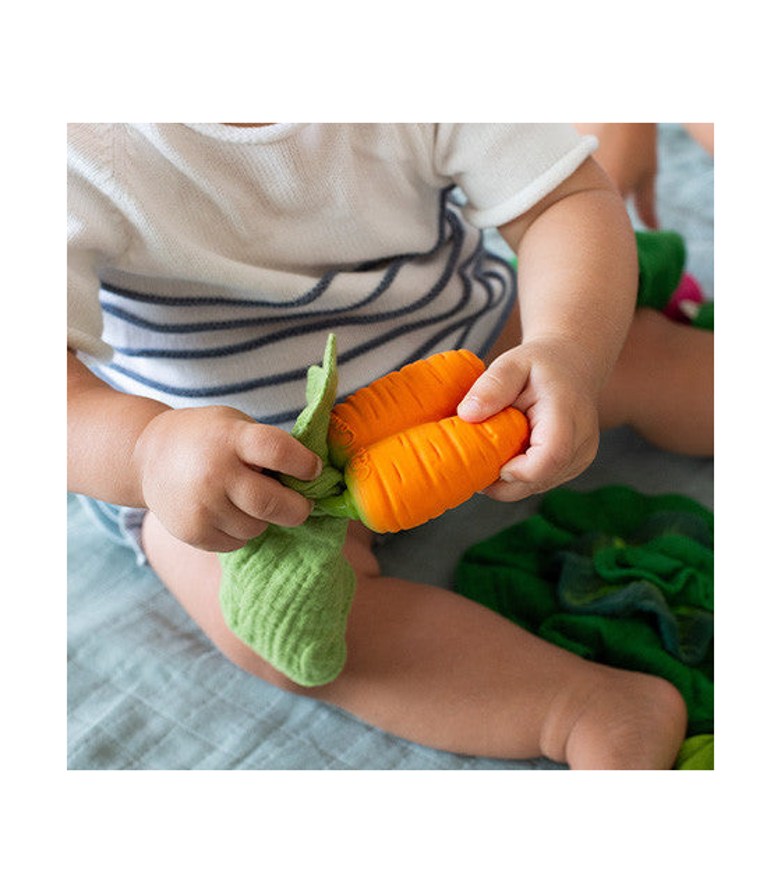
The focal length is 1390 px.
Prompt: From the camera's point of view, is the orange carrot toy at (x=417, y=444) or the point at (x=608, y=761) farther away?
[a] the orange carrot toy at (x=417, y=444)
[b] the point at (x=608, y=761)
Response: b

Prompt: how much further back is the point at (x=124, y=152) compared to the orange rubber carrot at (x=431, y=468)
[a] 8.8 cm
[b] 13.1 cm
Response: a

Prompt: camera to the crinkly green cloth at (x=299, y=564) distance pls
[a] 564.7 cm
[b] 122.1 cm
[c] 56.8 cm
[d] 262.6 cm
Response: c

